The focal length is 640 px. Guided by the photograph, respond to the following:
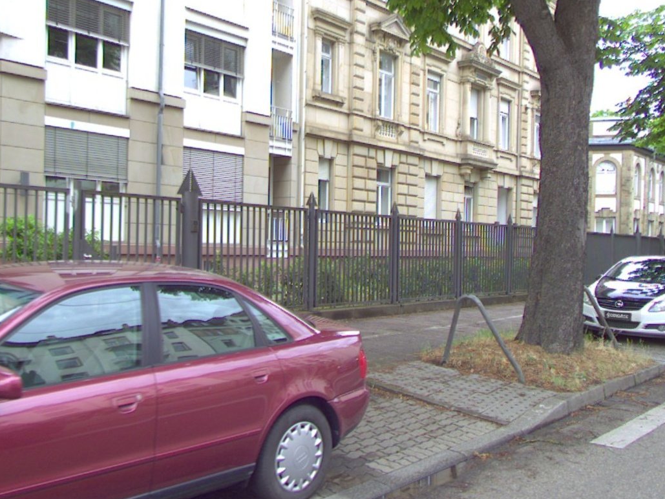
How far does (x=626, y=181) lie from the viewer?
141ft

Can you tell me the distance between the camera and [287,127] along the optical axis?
19.2 m

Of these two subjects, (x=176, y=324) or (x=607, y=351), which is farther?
(x=607, y=351)

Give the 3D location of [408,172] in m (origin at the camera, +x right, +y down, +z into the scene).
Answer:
(2.66, -2.68, 23.71)

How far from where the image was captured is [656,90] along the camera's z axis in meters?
16.4

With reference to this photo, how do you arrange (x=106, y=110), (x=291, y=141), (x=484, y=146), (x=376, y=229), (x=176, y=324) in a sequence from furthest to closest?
(x=484, y=146) > (x=291, y=141) > (x=106, y=110) > (x=376, y=229) > (x=176, y=324)

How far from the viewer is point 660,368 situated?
8860 millimetres

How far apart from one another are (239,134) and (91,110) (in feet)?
15.0

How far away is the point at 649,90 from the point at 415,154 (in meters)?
9.51

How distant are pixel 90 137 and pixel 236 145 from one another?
4.39 m

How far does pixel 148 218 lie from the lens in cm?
1543

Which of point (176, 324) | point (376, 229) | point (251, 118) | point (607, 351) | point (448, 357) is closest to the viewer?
point (176, 324)

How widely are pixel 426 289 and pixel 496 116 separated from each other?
16.8 metres

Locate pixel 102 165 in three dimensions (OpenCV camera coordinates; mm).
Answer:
(-5383, -1902, 14511)

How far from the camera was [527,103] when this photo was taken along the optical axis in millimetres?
30926

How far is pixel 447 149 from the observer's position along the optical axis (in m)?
26.0

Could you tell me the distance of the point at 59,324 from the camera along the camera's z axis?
395 cm

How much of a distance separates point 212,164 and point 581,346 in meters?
11.2

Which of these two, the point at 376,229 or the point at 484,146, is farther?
the point at 484,146

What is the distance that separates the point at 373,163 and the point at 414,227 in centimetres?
322

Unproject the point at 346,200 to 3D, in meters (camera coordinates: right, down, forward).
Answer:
(0.40, -1.57, 21.34)

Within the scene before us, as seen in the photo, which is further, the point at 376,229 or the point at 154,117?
the point at 154,117

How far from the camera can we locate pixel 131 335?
4651 mm
